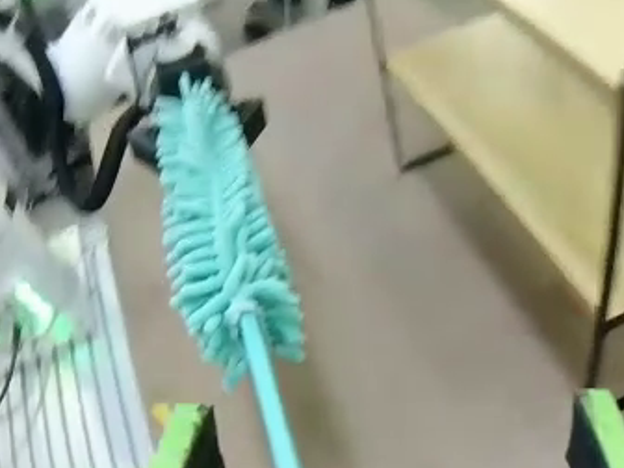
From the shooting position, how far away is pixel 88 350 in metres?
0.936

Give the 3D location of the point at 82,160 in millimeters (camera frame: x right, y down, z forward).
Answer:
(-889, -277, 2487)

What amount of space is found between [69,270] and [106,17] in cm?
47.5

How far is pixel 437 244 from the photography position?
72.3 centimetres

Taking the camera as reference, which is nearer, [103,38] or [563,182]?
[563,182]

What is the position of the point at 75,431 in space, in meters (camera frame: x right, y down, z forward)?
(-0.320, 0.266, 0.842)

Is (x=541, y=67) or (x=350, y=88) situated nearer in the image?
(x=541, y=67)

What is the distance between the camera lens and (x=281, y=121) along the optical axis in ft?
3.105

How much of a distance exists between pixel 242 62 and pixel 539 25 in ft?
2.498

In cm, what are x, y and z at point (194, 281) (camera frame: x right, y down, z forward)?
(-7.7, 3.1, 43.5)

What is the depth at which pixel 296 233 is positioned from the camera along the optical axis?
0.789 m

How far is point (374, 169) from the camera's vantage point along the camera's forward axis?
2.717ft

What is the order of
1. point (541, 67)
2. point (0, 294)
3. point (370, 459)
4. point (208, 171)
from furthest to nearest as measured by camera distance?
point (0, 294)
point (541, 67)
point (370, 459)
point (208, 171)

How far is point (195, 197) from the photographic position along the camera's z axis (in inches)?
18.73

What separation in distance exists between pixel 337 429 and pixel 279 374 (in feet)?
0.297

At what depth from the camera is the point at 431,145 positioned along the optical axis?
0.833 m

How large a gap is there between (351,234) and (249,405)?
0.766 feet

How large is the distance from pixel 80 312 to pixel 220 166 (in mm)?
582

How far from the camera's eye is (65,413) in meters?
0.865

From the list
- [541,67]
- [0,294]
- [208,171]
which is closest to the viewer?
[208,171]

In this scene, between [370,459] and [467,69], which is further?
[467,69]

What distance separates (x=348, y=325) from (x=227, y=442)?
170mm

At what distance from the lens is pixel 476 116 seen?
0.605 m
